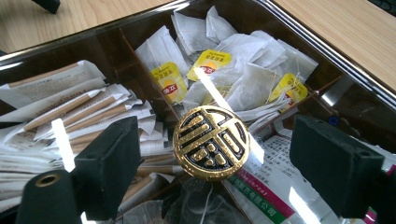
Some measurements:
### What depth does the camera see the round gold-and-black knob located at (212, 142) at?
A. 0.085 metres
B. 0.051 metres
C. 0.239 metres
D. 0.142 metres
A.

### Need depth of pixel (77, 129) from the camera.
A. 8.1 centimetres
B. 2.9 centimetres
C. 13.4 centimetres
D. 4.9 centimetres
C.

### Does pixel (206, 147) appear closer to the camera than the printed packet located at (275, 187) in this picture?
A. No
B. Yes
B.

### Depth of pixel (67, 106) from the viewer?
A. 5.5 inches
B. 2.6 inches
A.

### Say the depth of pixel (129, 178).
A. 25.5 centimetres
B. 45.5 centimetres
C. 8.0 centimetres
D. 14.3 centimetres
C.

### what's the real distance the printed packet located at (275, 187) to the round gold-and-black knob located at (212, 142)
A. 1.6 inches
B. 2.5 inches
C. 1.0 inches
B.

